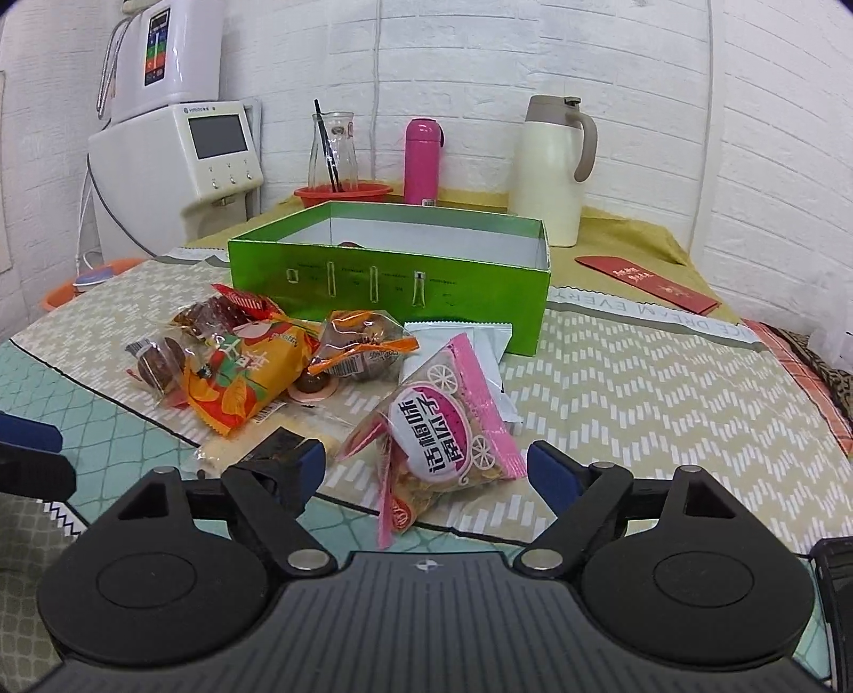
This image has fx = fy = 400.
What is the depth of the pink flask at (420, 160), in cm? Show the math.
Actual span ≈ 6.3 cm
Edge pixels: (404, 160), (440, 162)
Span in the image = √((440 - 404)² + (162 - 160)²) = 36 px
Distance = focal length × actual span / span in the image = 400 × 6.3 / 36 = 70.0 cm
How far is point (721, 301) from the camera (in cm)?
45.8
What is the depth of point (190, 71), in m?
0.568
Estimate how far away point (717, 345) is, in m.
0.338
